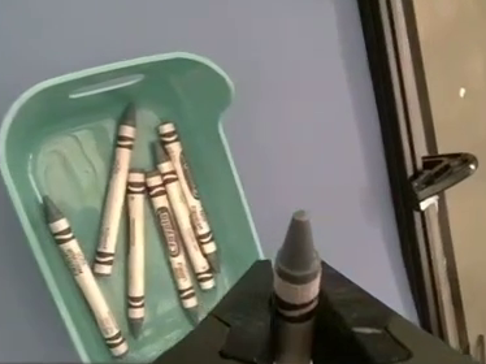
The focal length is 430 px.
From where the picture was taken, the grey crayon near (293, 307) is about 3.3 inches away.
